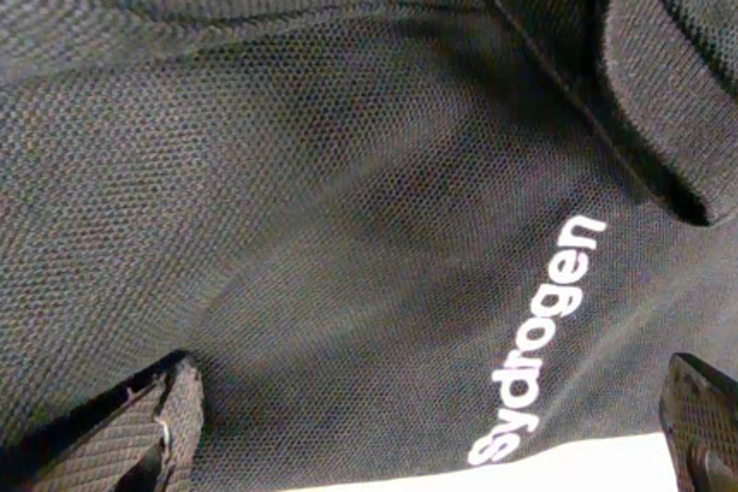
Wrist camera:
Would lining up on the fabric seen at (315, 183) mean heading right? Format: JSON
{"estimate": false}
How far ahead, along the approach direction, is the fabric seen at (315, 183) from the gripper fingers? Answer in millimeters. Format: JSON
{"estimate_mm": 11}
